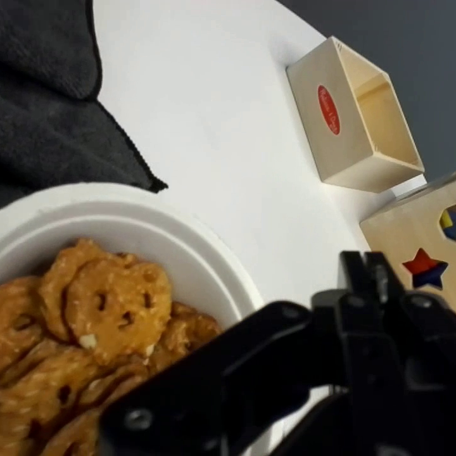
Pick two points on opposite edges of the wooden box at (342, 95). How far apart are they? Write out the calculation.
True span ≈ 17.2 cm
Endpoints: (322, 43), (379, 191)
Span in the image = √((379 - 322)² + (191 - 43)²) = 159 px
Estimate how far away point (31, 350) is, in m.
0.169
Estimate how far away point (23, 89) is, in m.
0.235
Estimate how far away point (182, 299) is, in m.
0.235
